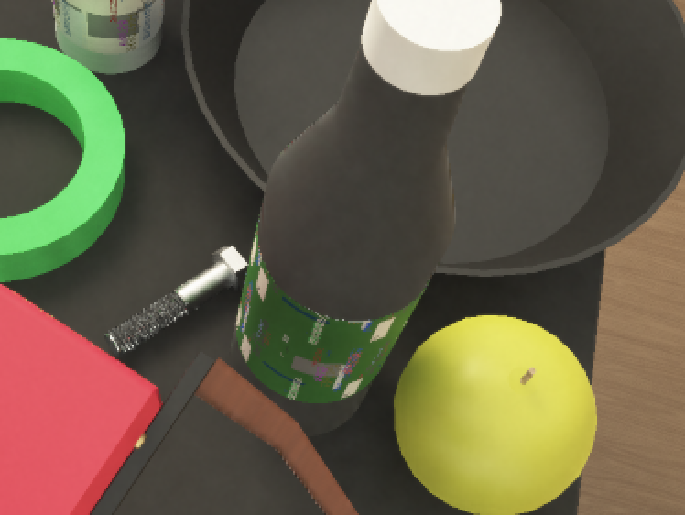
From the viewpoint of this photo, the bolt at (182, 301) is 17.6 in away.
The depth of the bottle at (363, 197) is 11.8 in.
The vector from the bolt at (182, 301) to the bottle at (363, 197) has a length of 6.6 in.
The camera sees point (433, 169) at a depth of 11.8 in.
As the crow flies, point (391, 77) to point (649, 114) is 11.6 in.
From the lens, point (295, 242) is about 12.6 in away.
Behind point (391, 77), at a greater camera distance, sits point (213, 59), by 9.2 in.
